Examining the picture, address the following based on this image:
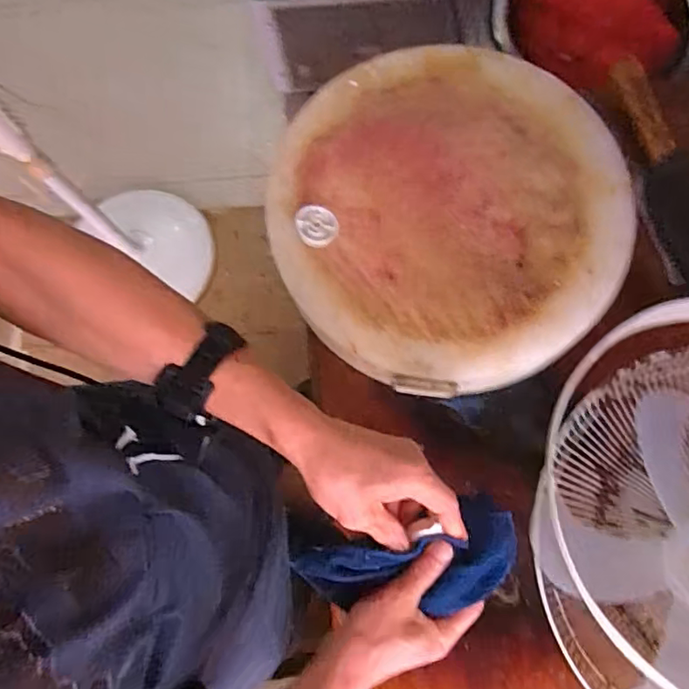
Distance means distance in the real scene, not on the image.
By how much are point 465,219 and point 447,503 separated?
1.164 feet

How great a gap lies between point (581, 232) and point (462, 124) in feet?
0.645

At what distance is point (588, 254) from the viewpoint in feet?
1.999

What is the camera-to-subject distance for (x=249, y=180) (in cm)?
161.7

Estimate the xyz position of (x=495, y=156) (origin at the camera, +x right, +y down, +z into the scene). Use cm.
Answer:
(18.5, -22.5, 66.5)

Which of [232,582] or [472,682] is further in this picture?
[472,682]

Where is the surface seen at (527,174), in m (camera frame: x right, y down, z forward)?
(0.219, -0.201, 0.649)

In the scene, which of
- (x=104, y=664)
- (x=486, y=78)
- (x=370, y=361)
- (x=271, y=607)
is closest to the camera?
(x=104, y=664)

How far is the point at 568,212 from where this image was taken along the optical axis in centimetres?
62.9

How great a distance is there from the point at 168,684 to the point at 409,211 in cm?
51.0

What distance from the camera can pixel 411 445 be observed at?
0.437 m

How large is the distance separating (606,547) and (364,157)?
1.721 ft

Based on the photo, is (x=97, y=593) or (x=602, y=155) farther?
(x=602, y=155)

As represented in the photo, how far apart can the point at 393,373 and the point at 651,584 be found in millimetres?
354

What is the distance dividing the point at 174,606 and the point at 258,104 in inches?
60.42

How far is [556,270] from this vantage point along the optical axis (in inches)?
24.07

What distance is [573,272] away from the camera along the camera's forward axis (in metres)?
0.608

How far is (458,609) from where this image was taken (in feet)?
1.450

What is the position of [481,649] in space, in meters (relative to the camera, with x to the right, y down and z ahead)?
(0.155, 0.340, 0.600)

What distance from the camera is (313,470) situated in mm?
402

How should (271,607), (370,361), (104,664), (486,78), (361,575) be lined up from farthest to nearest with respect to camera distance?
1. (486,78)
2. (370,361)
3. (271,607)
4. (361,575)
5. (104,664)

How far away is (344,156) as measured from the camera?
2.225ft

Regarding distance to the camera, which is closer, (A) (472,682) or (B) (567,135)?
(A) (472,682)
